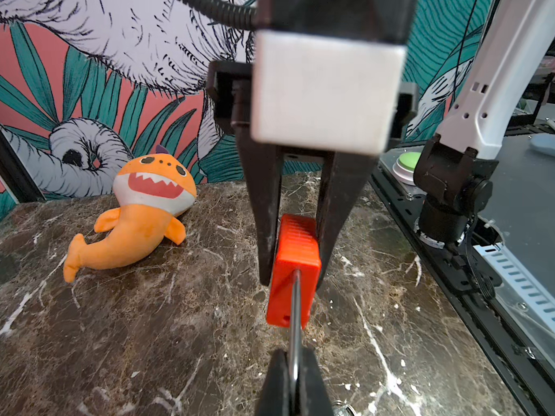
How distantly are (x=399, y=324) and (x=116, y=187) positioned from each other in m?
0.457

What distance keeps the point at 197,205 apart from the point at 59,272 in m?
0.225

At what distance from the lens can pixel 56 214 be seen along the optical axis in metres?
0.541

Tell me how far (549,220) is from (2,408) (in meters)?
0.768

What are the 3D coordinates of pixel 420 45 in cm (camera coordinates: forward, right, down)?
(56.5, 30.6, -32.4)

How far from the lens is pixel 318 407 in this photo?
0.218ft

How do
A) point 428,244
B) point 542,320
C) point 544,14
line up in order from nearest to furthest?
1. point 544,14
2. point 542,320
3. point 428,244

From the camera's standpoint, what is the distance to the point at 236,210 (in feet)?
1.702

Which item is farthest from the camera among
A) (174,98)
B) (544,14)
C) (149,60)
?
(174,98)

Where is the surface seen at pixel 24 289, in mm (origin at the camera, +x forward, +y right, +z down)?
(409, -357, 109)

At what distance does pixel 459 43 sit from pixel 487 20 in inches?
2.35

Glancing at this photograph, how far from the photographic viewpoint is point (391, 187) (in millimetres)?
535

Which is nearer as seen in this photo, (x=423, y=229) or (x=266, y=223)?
(x=266, y=223)

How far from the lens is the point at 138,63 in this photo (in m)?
0.526

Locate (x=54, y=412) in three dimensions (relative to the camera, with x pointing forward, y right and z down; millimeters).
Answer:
(285, -220, 190)

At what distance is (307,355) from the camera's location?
0.087m

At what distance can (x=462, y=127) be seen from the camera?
1.050ft

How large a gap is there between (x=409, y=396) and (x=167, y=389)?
0.813ft

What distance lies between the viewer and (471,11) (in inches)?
21.14

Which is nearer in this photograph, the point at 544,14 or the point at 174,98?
the point at 544,14

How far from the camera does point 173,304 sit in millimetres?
370

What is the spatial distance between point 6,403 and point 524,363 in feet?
1.781
